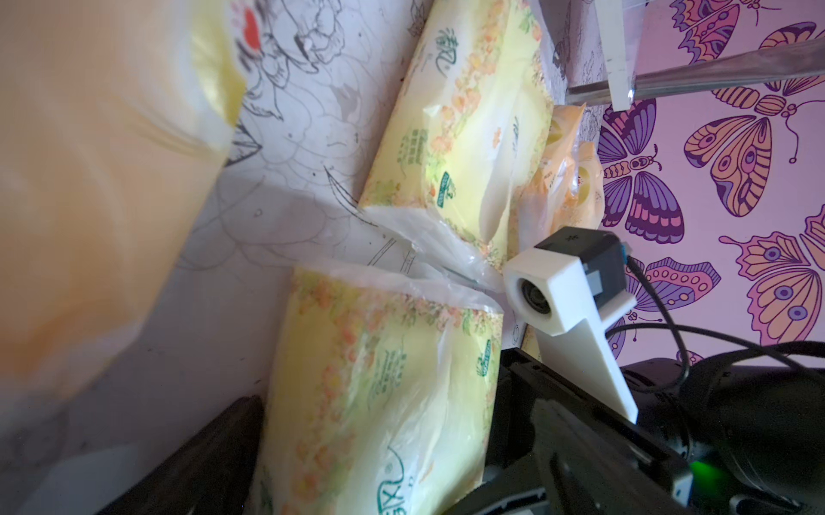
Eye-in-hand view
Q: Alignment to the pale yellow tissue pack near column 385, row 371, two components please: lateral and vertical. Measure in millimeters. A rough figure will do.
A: 4 mm to the left, then 20 mm up
